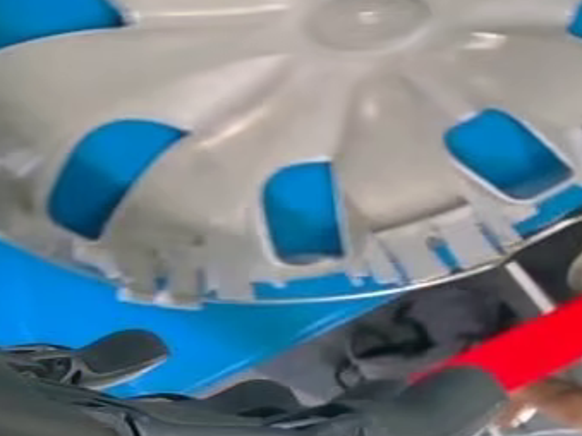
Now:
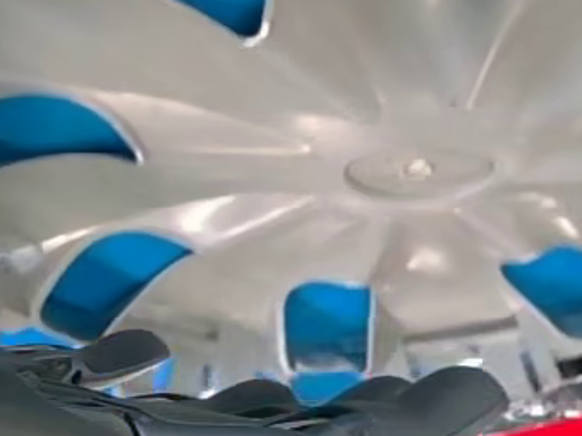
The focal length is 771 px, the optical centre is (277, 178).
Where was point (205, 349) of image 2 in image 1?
[196, 252]
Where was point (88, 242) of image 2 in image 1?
[82, 135]
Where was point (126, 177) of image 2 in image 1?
[112, 55]
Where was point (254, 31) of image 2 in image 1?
out of view
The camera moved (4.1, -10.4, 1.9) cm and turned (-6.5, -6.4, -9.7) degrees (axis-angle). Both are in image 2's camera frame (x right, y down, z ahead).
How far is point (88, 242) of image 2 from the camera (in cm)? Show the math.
Same point in image 1: (82, 135)
Lens distortion: small
Corrected for the turn = (82, 135) rotated by (6.5, 6.4, 9.7) degrees = (186, 23)
Shift in y = 23 - 242 = -219 px
Pixels from centre = 23 - 178 = -155 px
Depth = (focal length × move down - pixels from centre × move ahead) / shift = (771 × (-10.4) - (-155) × 1.9) / (-219) = (-8018.4 - (-294.5)) / (-219) = -7723.9 / (-219) = 35.3 cm
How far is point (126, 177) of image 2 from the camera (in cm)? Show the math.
Same point in image 1: (112, 55)
Lens distortion: small
Corrected for the turn = (112, 55) rotated by (6.5, 6.4, 9.7) degrees = (227, -53)
Shift in y = -53 - 177 = -230 px
Pixels from centre = -53 - 178 = -231 px
Depth = (focal length × move down - pixels from centre × move ahead) / shift = (771 × (-10.4) - (-231) × 1.9) / (-230) = (-8018.4 - (-438.9)) / (-230) = -7579.5 / (-230) = 33.0 cm
